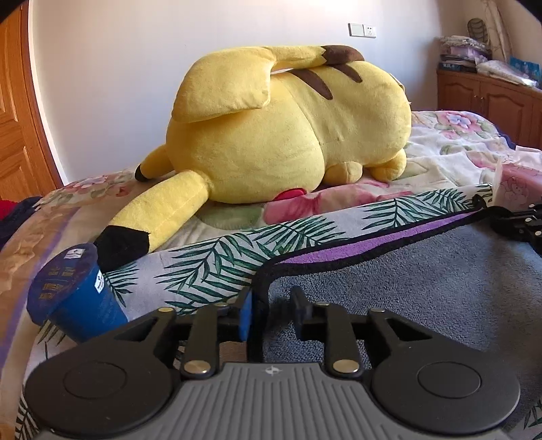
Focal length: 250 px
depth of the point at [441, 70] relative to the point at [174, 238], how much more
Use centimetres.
81.7 centimetres
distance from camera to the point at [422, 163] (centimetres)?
37.8 centimetres
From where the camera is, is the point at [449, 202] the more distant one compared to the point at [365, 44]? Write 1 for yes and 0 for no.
0
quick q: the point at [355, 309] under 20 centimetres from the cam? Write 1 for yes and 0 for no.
1
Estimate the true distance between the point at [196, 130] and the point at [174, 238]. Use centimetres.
12.4 centimetres
